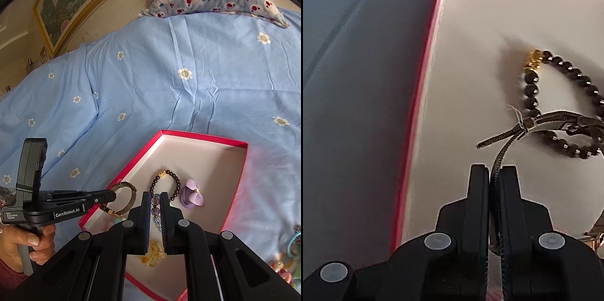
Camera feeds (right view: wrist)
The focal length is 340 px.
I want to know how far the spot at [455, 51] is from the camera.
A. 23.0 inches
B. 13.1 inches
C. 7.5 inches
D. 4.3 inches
C
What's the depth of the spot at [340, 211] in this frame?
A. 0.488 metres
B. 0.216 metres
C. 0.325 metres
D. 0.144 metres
D
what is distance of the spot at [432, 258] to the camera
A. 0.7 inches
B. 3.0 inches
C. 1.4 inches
B
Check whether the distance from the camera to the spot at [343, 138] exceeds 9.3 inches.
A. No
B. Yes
A
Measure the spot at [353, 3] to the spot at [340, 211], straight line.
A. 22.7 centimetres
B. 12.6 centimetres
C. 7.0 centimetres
B
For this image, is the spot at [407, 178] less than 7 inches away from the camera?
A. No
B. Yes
B
